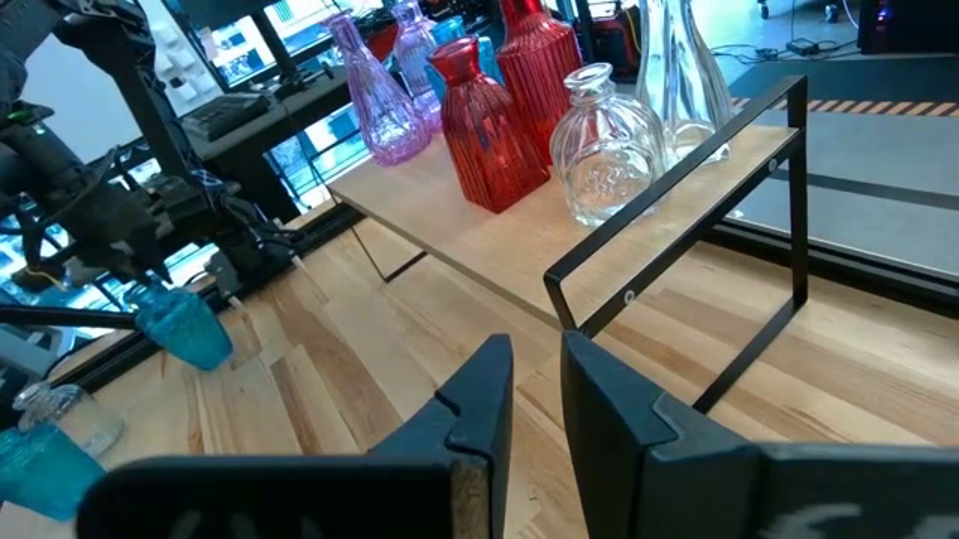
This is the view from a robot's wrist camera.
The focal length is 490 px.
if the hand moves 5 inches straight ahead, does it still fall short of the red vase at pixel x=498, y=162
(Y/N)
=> Y
